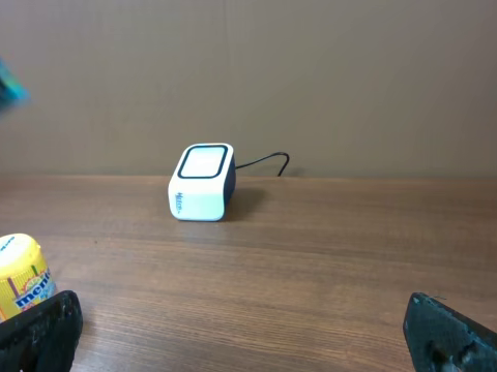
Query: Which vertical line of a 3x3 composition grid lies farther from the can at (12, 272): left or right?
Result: right
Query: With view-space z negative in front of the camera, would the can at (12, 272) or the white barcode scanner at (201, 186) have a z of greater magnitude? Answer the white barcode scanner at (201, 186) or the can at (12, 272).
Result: the white barcode scanner
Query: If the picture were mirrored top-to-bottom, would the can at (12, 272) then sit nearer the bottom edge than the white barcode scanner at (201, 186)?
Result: no
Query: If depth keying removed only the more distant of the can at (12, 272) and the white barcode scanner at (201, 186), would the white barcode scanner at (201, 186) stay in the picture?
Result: no
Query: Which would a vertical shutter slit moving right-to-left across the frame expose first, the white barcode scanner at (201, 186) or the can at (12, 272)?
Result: the white barcode scanner
